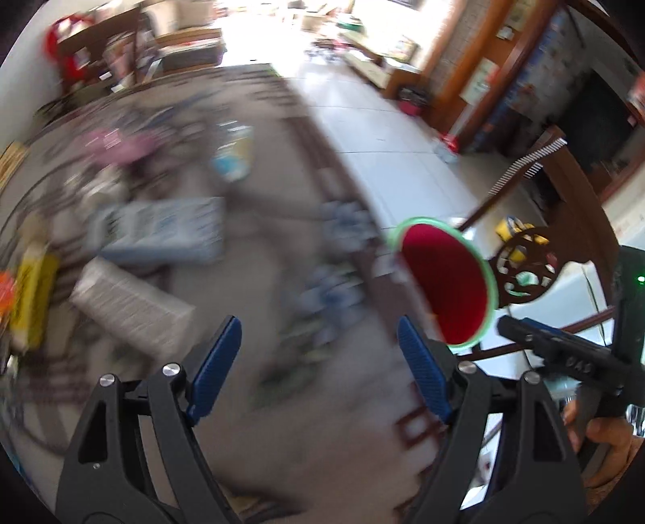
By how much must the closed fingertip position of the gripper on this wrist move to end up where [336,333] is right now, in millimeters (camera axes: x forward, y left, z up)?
(88, -14, -39)

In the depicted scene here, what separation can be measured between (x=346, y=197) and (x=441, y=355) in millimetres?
240

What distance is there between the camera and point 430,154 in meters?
1.77

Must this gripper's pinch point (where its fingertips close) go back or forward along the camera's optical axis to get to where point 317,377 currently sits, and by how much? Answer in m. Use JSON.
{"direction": "forward", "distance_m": 0.066}

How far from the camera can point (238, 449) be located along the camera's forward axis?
0.15 m

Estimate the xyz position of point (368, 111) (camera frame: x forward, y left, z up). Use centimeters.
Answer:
(186.2, -40.7, 121.5)

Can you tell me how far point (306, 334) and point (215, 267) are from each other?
0.347ft

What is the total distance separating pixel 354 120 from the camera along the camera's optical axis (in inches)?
68.20

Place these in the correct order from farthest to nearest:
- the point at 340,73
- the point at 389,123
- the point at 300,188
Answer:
the point at 340,73, the point at 389,123, the point at 300,188

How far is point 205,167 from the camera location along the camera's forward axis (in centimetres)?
27.3

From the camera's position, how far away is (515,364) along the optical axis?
3.527 feet

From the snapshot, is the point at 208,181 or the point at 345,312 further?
the point at 208,181

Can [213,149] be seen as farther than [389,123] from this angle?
No

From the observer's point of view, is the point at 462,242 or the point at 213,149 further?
the point at 462,242

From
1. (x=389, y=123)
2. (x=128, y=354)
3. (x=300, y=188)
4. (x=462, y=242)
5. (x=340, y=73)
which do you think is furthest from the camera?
(x=340, y=73)

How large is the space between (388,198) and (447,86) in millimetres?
1402

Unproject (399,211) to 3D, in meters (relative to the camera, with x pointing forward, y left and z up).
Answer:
(1.367, -0.451, 0.243)

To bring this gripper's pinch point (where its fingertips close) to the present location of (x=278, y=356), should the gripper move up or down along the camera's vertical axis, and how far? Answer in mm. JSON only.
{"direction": "down", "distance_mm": 54}

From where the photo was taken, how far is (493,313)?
0.36 m

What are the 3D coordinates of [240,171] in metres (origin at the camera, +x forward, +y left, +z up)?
(0.260, 0.091, 0.092)

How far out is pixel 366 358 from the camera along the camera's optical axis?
0.21 meters

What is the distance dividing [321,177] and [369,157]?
1.38 metres

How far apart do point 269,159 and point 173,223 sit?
0.16 m

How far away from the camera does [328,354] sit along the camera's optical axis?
0.684ft

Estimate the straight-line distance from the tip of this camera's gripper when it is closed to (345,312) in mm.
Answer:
105

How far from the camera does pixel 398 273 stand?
0.865ft

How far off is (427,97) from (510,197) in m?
1.28
